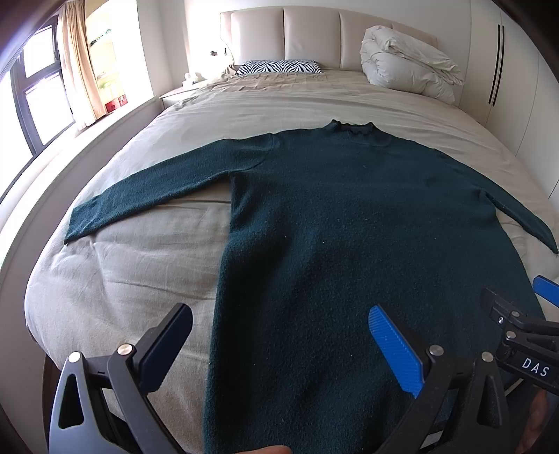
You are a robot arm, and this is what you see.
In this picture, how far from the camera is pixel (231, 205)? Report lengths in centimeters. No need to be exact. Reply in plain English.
Estimated at 28cm.

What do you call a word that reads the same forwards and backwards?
A palindrome

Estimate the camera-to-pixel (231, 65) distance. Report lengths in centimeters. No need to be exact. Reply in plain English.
About 125cm from the camera.

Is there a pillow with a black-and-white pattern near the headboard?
Yes, a pillow with a black-and-white pattern lies near the headboard.

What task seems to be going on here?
Folding a long-sleeved top

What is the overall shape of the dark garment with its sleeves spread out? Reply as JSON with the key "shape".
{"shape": "T-shaped"}

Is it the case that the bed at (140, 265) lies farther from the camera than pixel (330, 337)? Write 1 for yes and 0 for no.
1

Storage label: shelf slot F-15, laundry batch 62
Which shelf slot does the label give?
The label gives shelf slot F-15.

